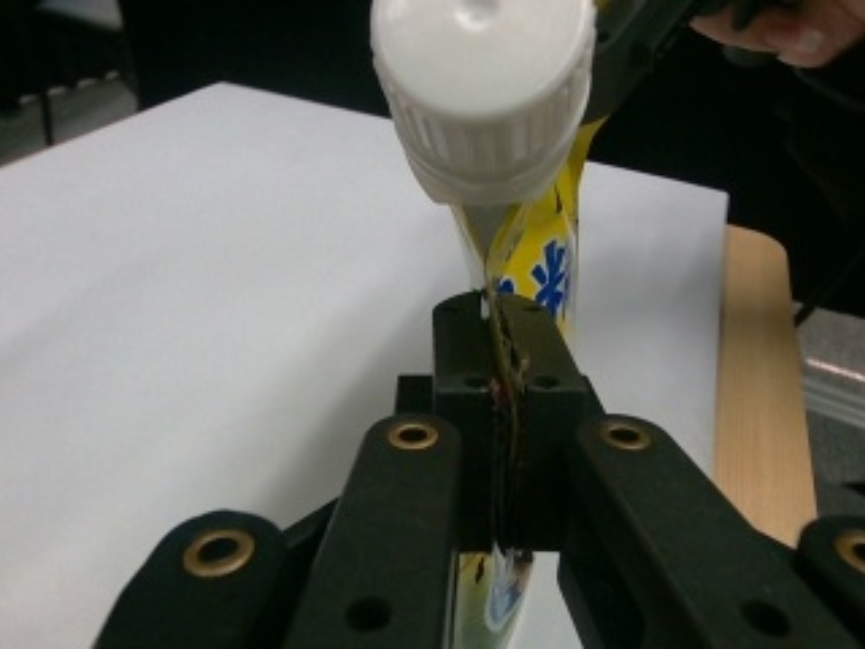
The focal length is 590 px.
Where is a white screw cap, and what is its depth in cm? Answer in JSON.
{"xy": [482, 60], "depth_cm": 7.8}
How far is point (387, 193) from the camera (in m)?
0.44
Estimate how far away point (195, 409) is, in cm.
26.2
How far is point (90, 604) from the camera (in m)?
0.19
